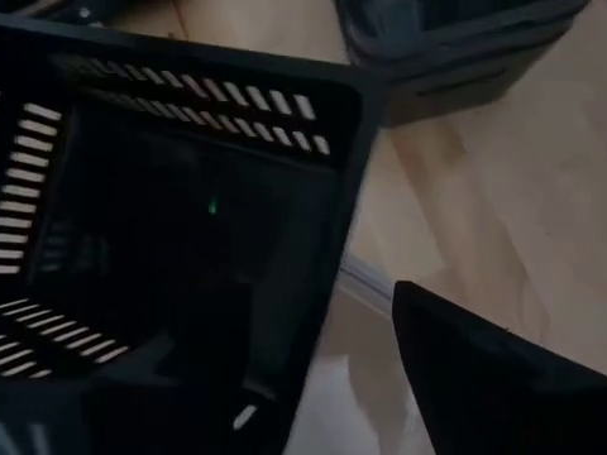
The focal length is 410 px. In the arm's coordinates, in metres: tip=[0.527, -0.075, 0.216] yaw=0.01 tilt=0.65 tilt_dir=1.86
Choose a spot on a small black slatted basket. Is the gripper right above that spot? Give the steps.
Small black slatted basket: at (100, 130)
Going straight down, the gripper lands at: (330, 302)
Offset right in the picture ≈ -0.103 m
Offset up in the picture ≈ 0.081 m
Picture right, in the arm's axes = (cos(yaw), sin(yaw)) = (cos(0.01), sin(0.01)) = (1.000, 0.010)
Picture up, in the arm's axes = (-sin(yaw), cos(yaw)) = (-0.010, 1.000)
Move = offset right × picture right + offset up × picture up = -0.103 × (1.000, 0.010) + 0.081 × (-0.010, 1.000) = (-0.104, 0.080) m
New position = tip + move = (0.527, -0.075) + (-0.104, 0.080) = (0.423, 0.005) m
Length of the move = √((-0.104)² + 0.080²) = 0.131 m
Lined up (within 0.02 m)? 0.131 ≥ 0.02, so no
